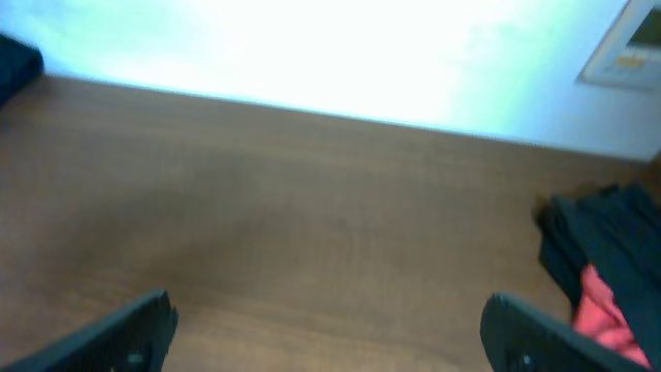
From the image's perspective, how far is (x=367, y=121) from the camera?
63.9 centimetres

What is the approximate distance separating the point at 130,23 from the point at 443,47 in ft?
1.739

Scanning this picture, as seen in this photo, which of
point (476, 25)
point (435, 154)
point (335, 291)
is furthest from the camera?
point (435, 154)

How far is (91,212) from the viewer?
44.4cm

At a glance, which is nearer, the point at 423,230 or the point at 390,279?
the point at 390,279

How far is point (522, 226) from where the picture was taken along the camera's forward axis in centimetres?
48.7

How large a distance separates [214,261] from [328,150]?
0.867 feet

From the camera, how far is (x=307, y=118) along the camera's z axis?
63.2 cm

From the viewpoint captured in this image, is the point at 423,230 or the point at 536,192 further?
the point at 536,192

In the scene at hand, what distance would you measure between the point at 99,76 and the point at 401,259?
0.670 meters

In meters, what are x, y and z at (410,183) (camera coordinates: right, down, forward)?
(0.132, -0.002, 0.532)

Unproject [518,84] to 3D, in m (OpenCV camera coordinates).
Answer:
(0.322, -0.169, 0.559)

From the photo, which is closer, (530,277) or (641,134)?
(530,277)

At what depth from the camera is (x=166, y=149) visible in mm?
541

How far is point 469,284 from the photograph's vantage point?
0.414 m

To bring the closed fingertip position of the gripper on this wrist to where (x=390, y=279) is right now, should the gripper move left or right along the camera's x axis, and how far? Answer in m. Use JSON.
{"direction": "right", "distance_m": 0.078}

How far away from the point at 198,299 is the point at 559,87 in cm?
63.0

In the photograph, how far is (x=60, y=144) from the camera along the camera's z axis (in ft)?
1.742

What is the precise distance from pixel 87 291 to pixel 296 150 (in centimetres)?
34.1

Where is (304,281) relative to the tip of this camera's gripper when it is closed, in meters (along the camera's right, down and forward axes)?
(-0.028, 0.081, 0.305)

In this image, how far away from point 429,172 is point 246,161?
0.299 m

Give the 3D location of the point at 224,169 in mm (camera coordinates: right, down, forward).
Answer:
(-159, -23, 520)

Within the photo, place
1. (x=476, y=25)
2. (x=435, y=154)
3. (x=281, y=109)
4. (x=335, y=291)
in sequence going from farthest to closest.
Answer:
(x=281, y=109), (x=435, y=154), (x=476, y=25), (x=335, y=291)

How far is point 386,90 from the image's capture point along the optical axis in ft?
1.967

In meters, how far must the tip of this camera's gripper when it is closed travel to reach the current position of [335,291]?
0.312

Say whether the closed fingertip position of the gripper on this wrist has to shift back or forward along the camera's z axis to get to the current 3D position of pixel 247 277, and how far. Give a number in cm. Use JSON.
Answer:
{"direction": "forward", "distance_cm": 30.2}

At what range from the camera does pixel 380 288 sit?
40.1cm
